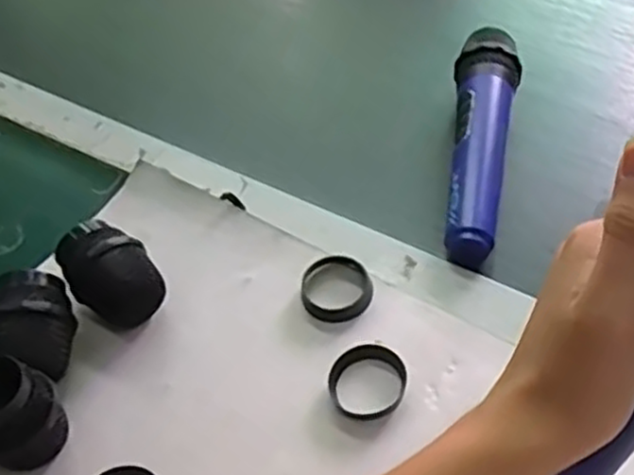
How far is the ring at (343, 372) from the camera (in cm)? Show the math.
Edge pixels: (326, 383), (407, 383)
True size across the view ≈ 4.5 cm
Apparent size = 407 - 326 = 81 px
Focal length ≈ 740 px
Depth = focal length * true size / apparent size = 740 * 4.5 / 81 = 41.1 cm
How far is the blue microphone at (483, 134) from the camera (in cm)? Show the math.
Edge pixels: (495, 28), (461, 268)
True size across the view ≈ 16.7 cm
Apparent size = sqrt((495 - 461)^2 + (268 - 28)^2) = 242 px
Depth = focal length * true size / apparent size = 740 * 16.7 / 242 = 51.1 cm
